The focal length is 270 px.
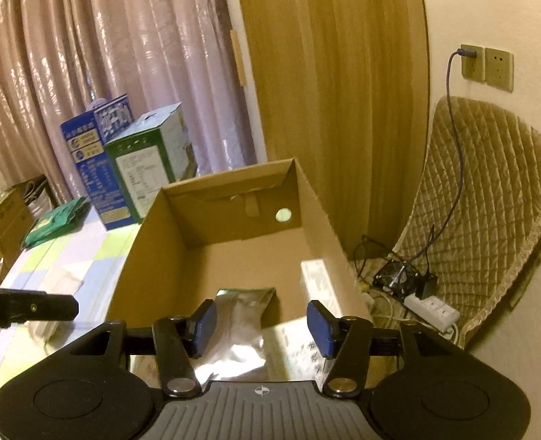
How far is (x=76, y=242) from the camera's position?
21.98 inches

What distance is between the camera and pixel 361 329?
8.3 cm

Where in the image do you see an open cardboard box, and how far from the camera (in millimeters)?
(141, 250), 298 millimeters

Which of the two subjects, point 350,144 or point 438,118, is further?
point 350,144

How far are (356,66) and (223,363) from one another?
27.26 inches

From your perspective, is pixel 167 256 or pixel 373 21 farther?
pixel 373 21

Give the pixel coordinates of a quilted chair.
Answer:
[483,214]

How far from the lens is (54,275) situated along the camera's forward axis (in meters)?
0.461

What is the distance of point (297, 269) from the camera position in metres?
0.393

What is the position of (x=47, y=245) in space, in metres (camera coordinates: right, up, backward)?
(-0.609, -0.056, -0.567)

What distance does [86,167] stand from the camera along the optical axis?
48.0 cm

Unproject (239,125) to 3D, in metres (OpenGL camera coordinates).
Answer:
(-0.162, 0.510, -1.415)

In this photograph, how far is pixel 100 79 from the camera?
1140 millimetres

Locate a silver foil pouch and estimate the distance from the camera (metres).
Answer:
(240, 317), 0.268 metres

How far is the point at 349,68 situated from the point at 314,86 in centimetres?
10.7

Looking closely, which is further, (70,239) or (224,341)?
(70,239)

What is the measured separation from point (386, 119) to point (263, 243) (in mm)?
522

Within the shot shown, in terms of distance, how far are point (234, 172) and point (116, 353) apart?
35.3cm

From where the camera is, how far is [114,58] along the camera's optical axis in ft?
3.635

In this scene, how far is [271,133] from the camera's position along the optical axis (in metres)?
0.674
